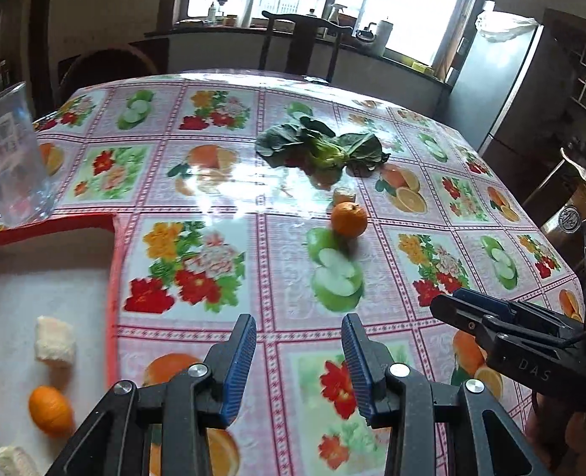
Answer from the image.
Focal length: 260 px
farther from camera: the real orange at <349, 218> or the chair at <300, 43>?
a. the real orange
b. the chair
b

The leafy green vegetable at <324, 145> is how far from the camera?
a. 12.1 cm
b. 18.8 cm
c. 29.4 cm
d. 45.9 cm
c

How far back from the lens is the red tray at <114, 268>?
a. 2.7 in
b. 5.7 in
b

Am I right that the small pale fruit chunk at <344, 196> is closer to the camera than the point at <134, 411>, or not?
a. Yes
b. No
b

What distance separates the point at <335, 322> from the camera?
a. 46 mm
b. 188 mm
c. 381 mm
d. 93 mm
b

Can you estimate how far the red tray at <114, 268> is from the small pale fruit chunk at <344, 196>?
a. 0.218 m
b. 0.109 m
a

